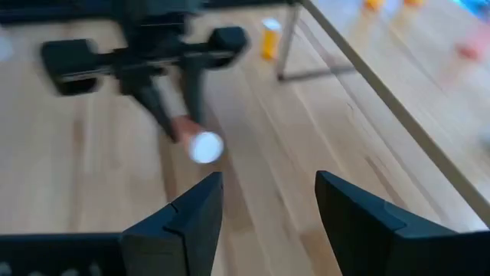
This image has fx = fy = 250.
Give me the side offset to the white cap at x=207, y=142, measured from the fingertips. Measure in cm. Roughly 4.6 cm left for the white cap at x=207, y=142.
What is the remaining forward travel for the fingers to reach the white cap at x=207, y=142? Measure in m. It's 0.094 m.
